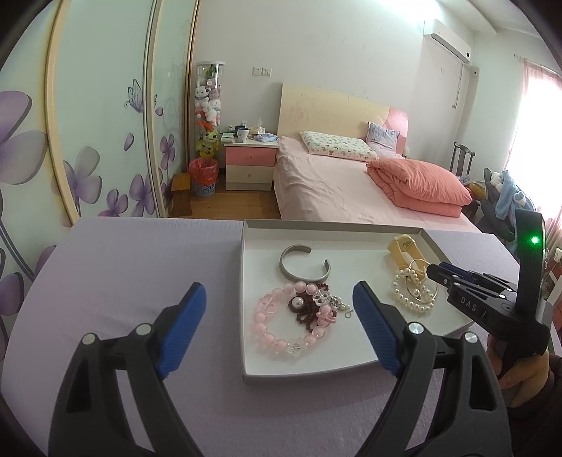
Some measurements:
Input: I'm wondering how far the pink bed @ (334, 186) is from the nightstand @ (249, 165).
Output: ~34.8 in
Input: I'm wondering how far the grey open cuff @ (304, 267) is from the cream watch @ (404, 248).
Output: ~7.0 in
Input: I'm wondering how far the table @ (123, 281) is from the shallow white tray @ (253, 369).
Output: ~7.6 in
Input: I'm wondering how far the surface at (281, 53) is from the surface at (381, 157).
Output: ~55.0 in
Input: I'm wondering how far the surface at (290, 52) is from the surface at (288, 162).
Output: ~46.6 in
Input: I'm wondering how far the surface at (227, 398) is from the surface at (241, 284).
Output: ~4.6 in
